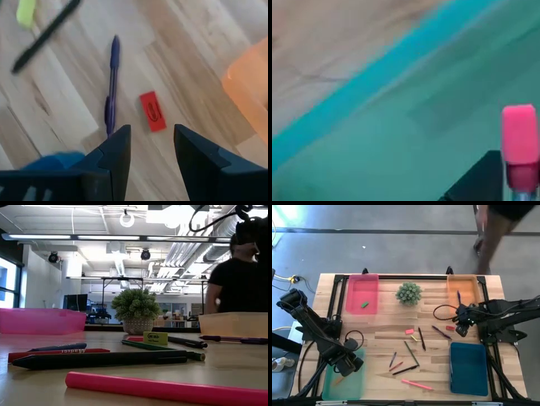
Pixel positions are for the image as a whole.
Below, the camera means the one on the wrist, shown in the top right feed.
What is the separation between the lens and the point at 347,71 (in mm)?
170

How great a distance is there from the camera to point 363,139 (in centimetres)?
17.4

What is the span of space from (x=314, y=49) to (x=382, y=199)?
0.08 metres

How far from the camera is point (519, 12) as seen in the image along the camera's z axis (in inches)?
5.77

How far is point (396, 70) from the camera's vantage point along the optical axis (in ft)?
0.54

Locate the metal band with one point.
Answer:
[521,200]

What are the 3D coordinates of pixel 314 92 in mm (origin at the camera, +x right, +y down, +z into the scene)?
(-39, -3, 175)

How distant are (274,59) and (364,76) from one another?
1.56 inches

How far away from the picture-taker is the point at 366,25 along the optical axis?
0.16 metres

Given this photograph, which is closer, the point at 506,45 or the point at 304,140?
the point at 506,45

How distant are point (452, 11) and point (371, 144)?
2.80 inches

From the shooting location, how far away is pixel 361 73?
168mm

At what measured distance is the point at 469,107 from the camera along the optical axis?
160mm

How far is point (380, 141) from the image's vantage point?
0.17 metres

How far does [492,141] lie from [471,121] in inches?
0.54

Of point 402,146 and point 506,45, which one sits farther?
point 402,146

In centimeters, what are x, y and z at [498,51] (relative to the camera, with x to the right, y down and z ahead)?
(4.0, -2.1, 15.2)
